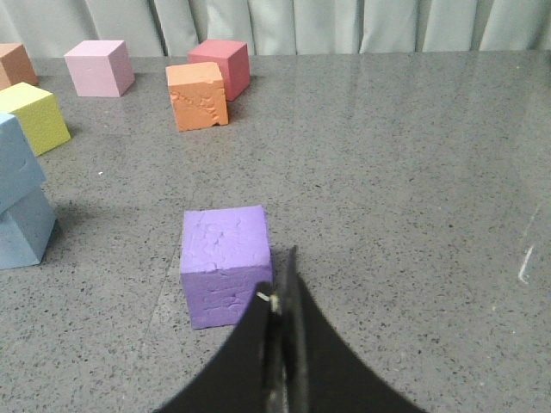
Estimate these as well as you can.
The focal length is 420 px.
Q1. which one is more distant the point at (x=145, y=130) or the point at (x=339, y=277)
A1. point at (x=145, y=130)

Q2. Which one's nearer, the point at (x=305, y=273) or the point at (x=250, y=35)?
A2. point at (x=305, y=273)

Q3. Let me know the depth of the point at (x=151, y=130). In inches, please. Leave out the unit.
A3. 20.8

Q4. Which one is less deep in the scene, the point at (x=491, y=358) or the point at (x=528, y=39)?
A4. point at (x=491, y=358)

